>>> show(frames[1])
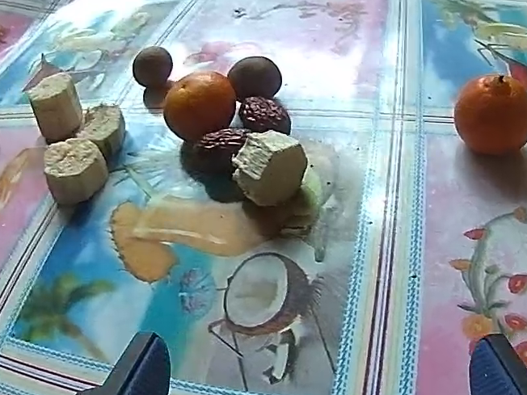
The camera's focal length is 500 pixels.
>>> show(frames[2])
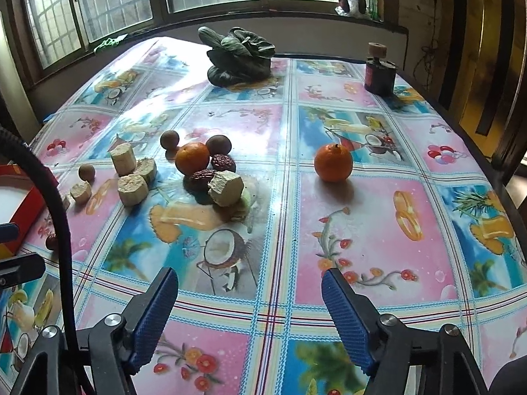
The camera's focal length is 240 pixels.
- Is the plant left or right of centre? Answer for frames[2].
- Left.
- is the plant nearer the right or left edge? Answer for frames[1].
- Left.
